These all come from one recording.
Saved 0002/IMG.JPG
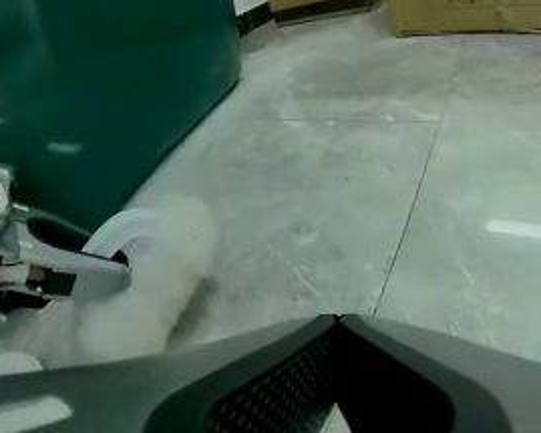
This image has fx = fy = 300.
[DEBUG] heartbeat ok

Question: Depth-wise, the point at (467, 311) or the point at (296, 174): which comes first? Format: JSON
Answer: {"estimate": "point at (467, 311)"}

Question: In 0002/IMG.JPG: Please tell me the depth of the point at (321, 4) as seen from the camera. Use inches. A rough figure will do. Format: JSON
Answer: {"estimate_in": 38}

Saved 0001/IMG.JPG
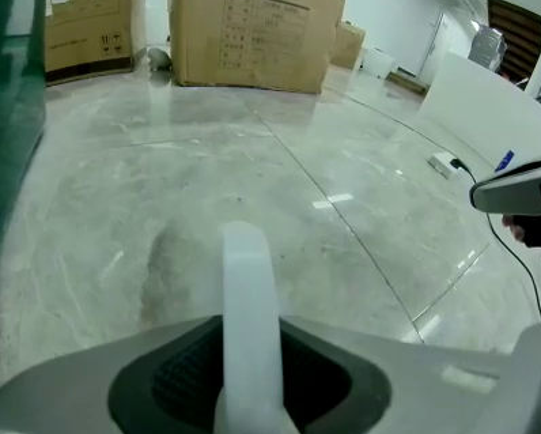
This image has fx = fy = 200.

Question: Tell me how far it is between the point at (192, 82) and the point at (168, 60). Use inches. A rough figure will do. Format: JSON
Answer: {"estimate_in": 14}

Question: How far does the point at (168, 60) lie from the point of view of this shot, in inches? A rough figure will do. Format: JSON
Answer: {"estimate_in": 28}

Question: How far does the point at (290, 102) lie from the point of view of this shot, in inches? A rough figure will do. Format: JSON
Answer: {"estimate_in": 24}

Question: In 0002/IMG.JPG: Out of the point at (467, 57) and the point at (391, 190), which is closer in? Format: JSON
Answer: {"estimate": "point at (391, 190)"}

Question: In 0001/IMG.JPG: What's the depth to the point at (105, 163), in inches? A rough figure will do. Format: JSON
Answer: {"estimate_in": 10}

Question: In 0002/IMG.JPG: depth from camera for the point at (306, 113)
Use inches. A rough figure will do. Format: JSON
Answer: {"estimate_in": 19}

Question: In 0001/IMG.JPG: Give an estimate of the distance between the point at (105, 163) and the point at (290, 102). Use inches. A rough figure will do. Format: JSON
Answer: {"estimate_in": 22}

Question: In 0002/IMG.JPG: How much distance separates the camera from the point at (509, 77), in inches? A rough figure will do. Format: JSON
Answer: {"estimate_in": 13}

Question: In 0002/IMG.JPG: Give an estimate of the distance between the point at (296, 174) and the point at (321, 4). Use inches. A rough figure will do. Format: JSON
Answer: {"estimate_in": 37}

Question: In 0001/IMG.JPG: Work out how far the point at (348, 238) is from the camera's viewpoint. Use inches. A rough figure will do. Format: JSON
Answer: {"estimate_in": 10}

